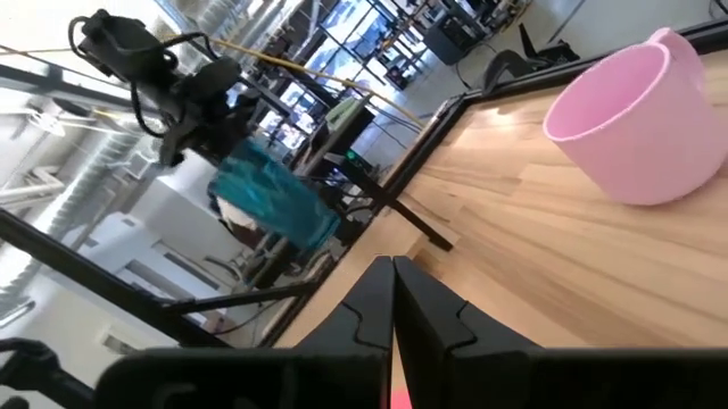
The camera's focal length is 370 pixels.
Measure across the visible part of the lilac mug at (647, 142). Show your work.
Real size ≈ 11.7 cm
Opposite edges: (602, 59), (678, 198)
Apparent size = sqrt((678 - 602)^2 + (198 - 59)^2) = 158 px
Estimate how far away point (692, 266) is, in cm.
23.0
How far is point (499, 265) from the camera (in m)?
0.379
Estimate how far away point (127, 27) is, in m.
0.406
